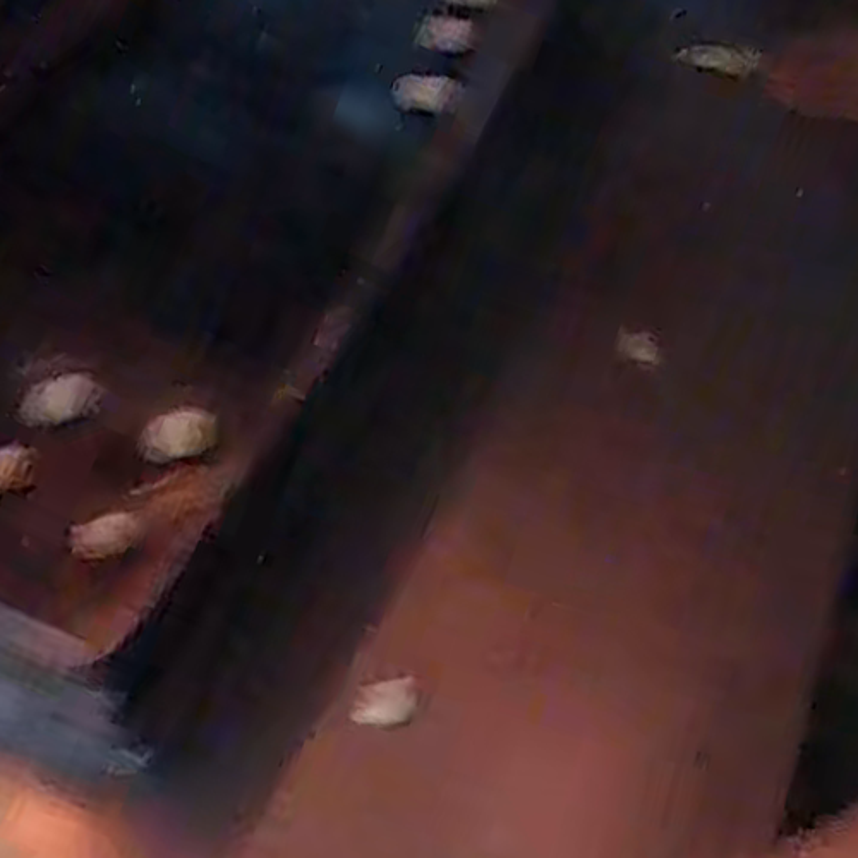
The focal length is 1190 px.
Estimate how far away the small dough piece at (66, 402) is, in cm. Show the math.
Edges: (16, 413), (102, 385)
Actual size: about 5.2 cm
Size in pixels = sqrt((102 - 16)^2 + (413 - 385)^2) = 90 px
Distance = focal length * actual size / size in pixels = 1190 * 5.2 / 90 = 68.8 cm
